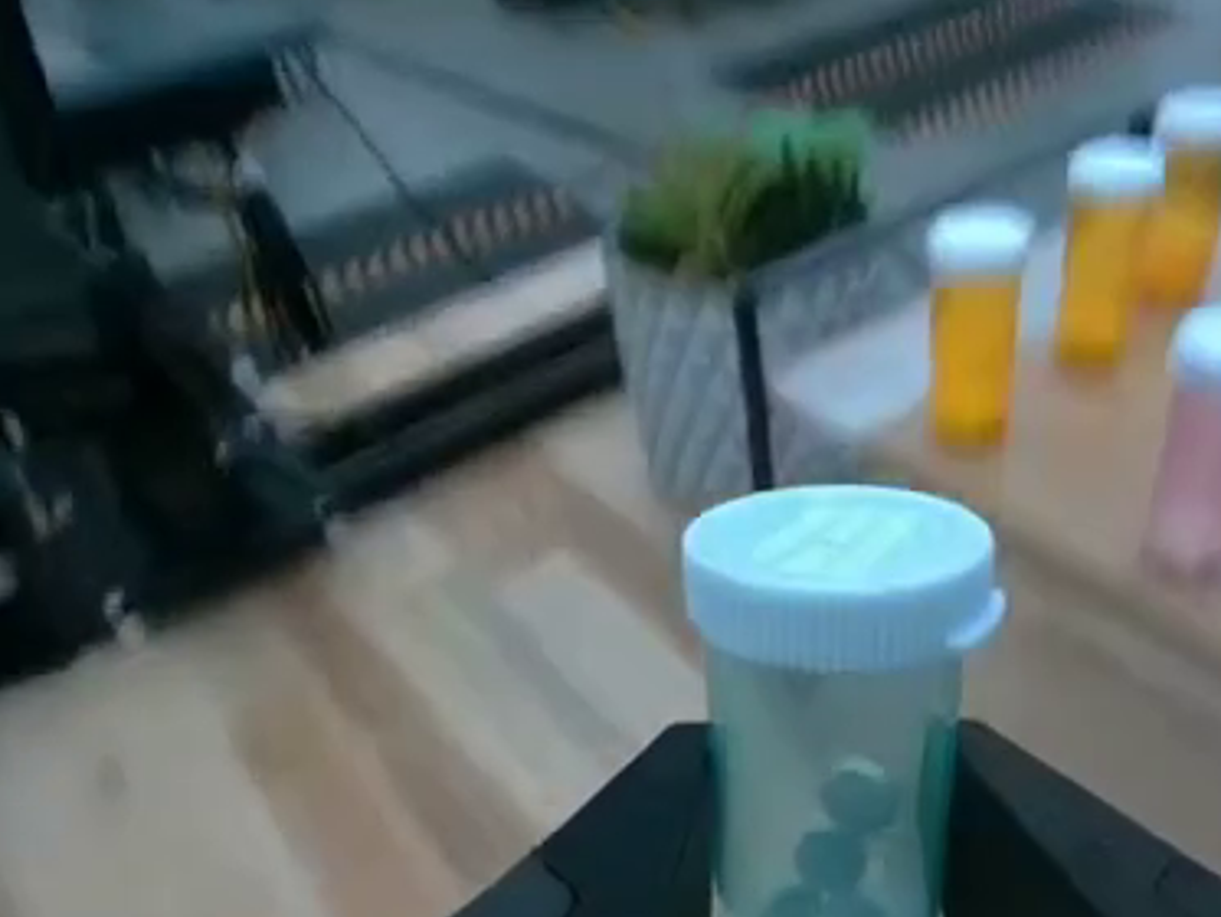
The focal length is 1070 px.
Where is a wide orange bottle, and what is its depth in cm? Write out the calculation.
Pixel: (1206, 112)
Opposite edges: (1166, 306), (1209, 90)
Size in pixels = √((1209 - 1166)² + (306 - 90)²) = 220 px
Actual size ≈ 6.7 cm
Depth = focal length × actual size / size in pixels = 1070 × 6.7 / 220 = 32.6 cm
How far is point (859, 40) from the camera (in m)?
3.825
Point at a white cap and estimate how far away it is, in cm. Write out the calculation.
Pixel: (842, 584)
Opposite edges: (685, 579), (993, 579)
Size in pixels = 993 - 685 = 308 px
Actual size ≈ 2.6 cm
Depth = focal length × actual size / size in pixels = 1070 × 2.6 / 308 = 9.0 cm
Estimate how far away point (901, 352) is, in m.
0.353
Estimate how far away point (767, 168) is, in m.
0.446
